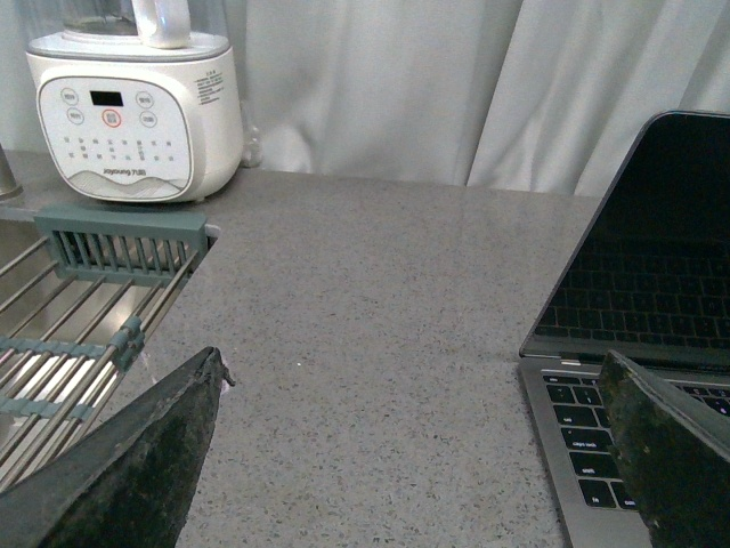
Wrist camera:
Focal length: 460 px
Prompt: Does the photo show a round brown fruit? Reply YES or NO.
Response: NO

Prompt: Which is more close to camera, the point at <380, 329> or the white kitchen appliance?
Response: the point at <380, 329>

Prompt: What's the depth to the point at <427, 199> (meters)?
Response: 0.621 m

